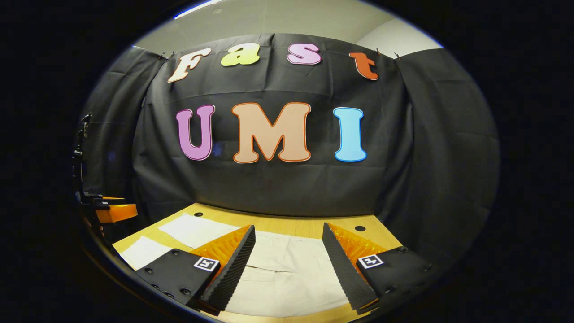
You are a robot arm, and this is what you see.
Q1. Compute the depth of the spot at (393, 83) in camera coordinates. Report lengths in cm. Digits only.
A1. 57

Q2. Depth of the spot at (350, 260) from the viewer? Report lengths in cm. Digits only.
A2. 8

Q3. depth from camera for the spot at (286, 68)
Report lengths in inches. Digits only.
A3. 23

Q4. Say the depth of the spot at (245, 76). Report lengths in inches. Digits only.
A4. 22

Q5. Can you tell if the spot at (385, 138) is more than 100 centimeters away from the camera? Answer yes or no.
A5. No

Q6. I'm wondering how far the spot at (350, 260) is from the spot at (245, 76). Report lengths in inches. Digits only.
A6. 32

